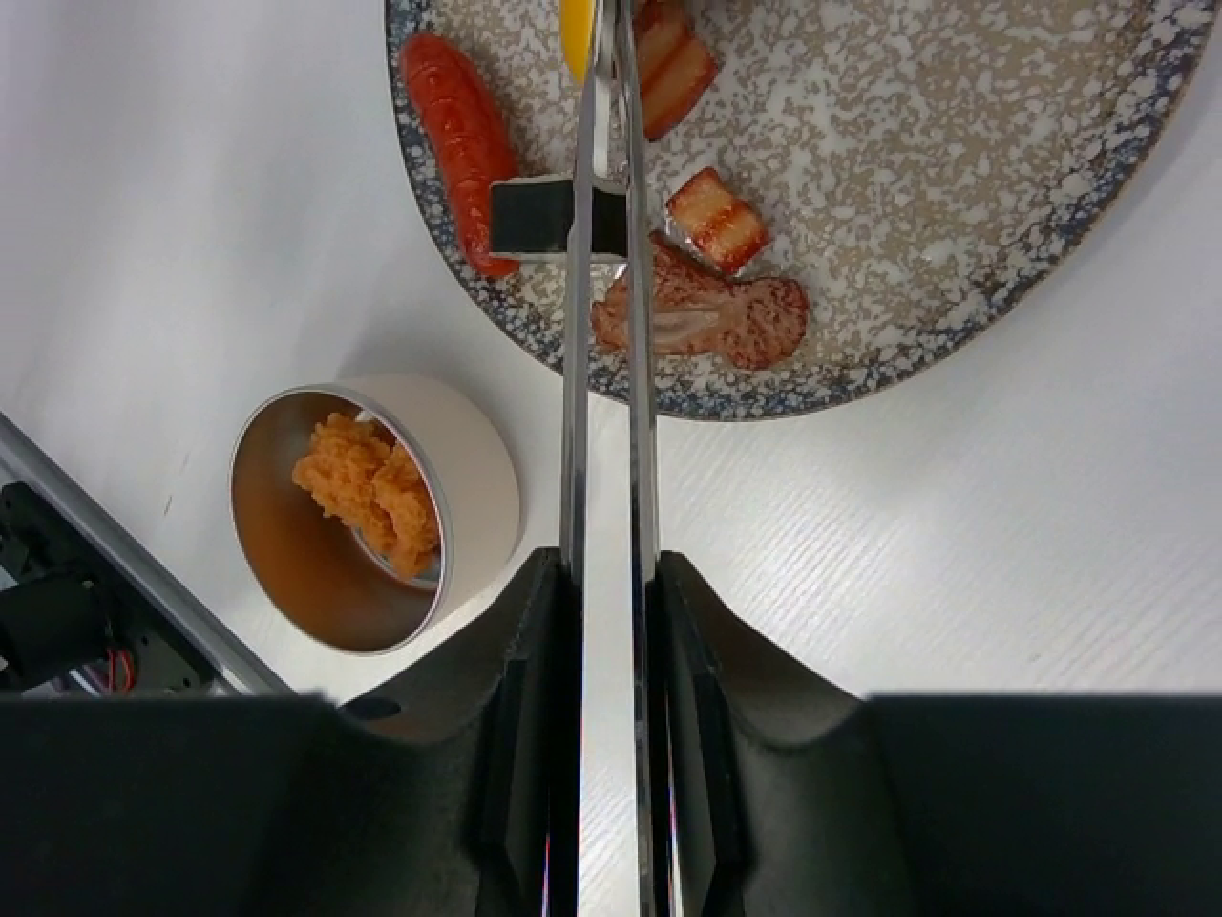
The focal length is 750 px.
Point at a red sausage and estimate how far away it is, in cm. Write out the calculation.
Position in the image: (455, 106)
Opposite edges: (437, 163), (508, 138)
Size in the image = √((508 - 437)² + (163 - 138)²) = 75 px
Physical size ≈ 2.9 cm
Depth = focal length · physical size / size in the image = 750 · 2.9 / 75 = 29.0 cm
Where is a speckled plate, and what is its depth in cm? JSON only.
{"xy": [927, 148], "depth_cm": 23.9}
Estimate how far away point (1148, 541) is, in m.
0.25
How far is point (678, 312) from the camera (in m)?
0.27
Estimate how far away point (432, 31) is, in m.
0.29
